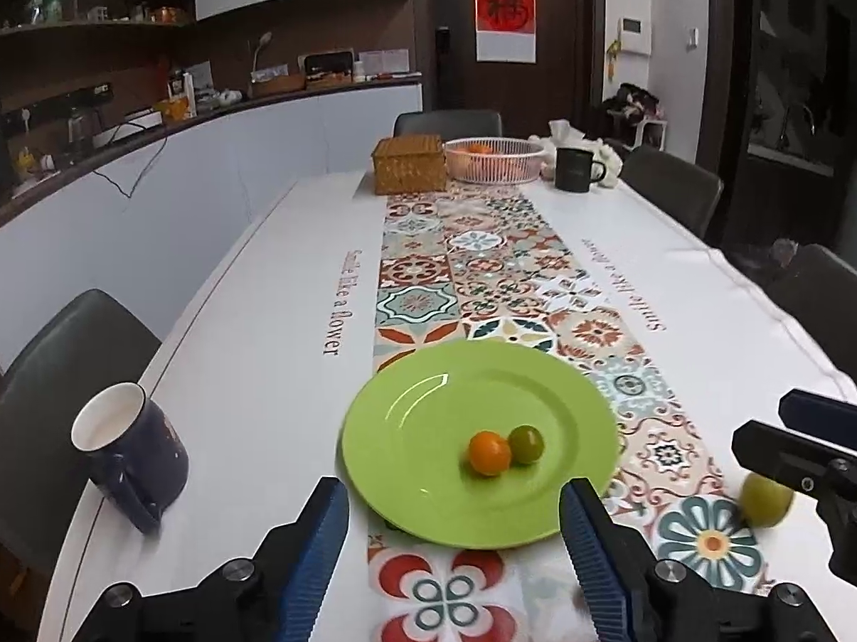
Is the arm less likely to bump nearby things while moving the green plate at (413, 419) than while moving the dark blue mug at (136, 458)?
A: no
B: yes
A
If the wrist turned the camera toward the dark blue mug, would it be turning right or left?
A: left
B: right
A
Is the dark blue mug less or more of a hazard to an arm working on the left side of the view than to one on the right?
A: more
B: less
A
